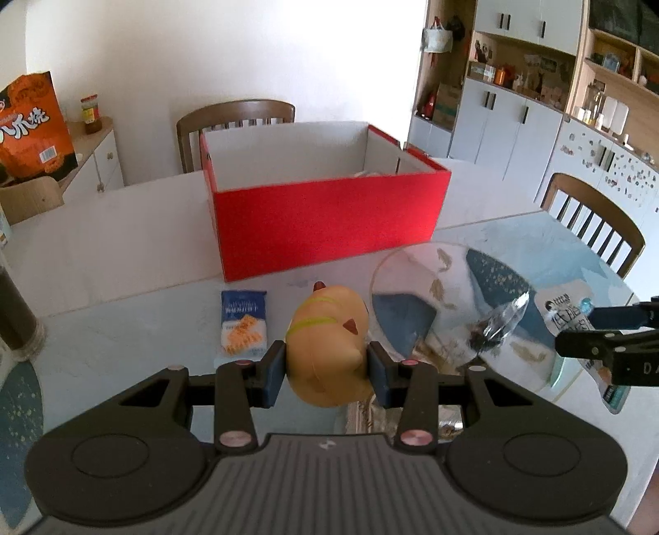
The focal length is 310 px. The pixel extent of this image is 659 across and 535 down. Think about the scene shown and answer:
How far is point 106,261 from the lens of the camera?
12.84 inches

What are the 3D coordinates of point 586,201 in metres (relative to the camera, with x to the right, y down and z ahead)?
(0.926, -0.260, 0.784)

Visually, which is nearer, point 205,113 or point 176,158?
point 205,113

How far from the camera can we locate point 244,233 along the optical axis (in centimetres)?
28.6

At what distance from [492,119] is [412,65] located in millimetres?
1296

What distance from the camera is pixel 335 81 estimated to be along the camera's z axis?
1.08 meters

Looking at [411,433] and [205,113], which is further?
[205,113]

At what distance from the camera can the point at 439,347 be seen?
27.9 centimetres

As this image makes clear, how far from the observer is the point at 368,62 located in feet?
3.50

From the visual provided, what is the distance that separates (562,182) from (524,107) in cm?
138.2

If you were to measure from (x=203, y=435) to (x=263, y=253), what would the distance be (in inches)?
7.30

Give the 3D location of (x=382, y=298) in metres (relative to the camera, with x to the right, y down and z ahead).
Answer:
(0.059, 0.025, 0.322)

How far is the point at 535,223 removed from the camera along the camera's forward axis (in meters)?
0.51

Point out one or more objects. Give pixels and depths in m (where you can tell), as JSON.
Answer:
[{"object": "open red box", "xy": [325, 206], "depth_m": 0.302}, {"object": "orange snack bag", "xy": [33, 123]}, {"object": "blue biscuit packet", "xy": [242, 325], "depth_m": 0.261}, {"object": "yellow plush toy", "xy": [330, 343], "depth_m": 0.131}, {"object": "dark jar", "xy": [14, 308]}]

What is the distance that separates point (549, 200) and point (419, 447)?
3.951ft

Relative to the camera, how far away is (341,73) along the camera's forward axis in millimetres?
1064

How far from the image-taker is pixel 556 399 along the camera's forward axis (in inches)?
9.02

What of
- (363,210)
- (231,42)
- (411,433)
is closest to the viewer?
(411,433)
